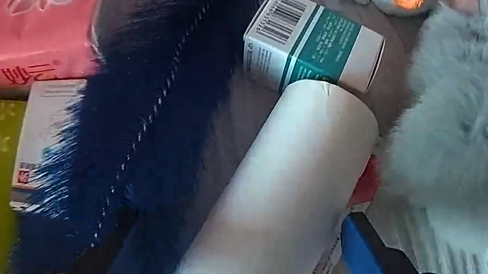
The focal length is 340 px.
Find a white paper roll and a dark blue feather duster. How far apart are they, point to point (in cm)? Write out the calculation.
White paper roll: pixel (263, 240), depth ≈ 10.7 cm
Dark blue feather duster: pixel (135, 136), depth ≈ 12.8 cm
Offset in the image plane ≈ 6.0 cm
Depth offset = 12.8 - 10.7 = 2.1 cm
Straight-line distance = √(offset in the image plane² + depth offset²) = √(6.0² + 2.1²) = 6.4 cm
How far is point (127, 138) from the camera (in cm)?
12.7
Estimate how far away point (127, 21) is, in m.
0.154
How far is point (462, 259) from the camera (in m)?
0.147
